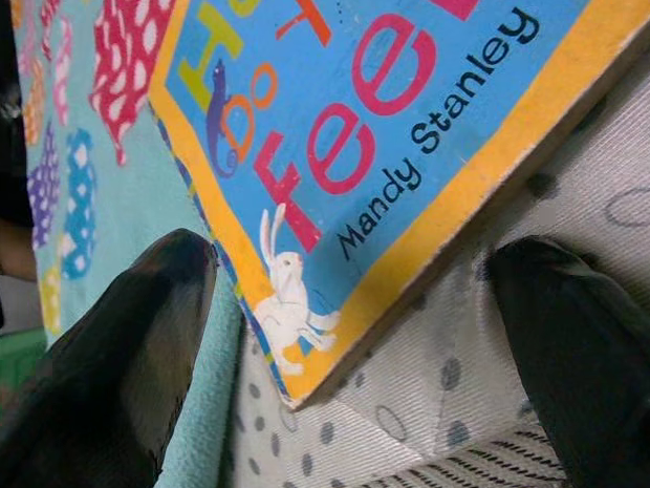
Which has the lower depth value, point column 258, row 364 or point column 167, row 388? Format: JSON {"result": "point column 167, row 388"}
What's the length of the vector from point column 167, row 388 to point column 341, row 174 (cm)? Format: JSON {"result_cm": 6.8}
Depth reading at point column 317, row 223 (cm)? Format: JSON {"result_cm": 12.2}
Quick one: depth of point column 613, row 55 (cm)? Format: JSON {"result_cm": 7.0}
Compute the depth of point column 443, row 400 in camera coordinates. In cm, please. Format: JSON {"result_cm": 10.5}
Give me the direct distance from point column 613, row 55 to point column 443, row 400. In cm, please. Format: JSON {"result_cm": 8.0}
